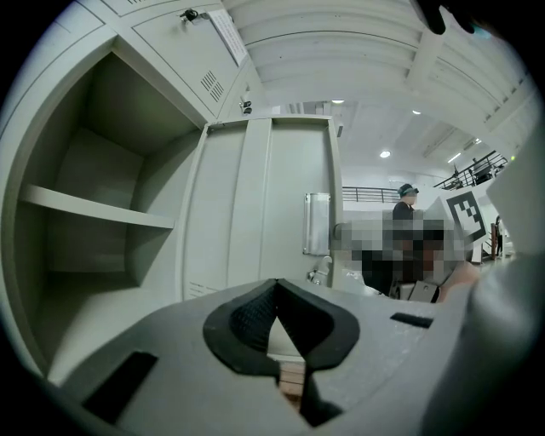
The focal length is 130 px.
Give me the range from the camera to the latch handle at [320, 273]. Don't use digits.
seventeen centimetres

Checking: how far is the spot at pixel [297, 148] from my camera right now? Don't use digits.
twenty centimetres

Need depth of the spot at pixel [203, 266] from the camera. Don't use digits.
nineteen centimetres

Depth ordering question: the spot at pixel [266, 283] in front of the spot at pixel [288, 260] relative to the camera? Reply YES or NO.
YES

